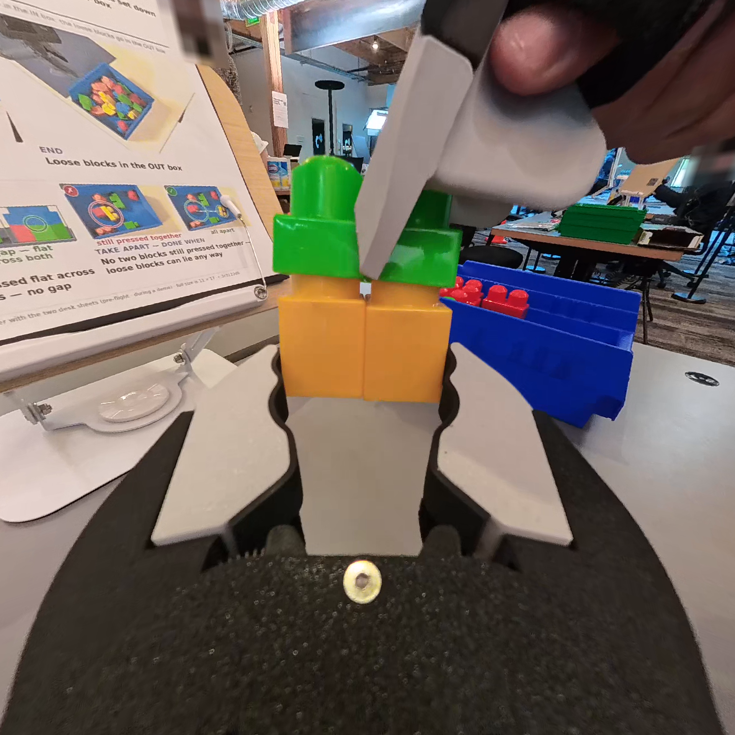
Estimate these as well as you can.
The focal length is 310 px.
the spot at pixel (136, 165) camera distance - 23.4 centimeters
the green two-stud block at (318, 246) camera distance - 10.4 centimeters
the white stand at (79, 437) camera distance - 29.1 centimeters
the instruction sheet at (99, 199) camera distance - 21.5 centimeters
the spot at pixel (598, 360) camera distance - 28.6 centimeters
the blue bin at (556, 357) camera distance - 30.9 centimeters
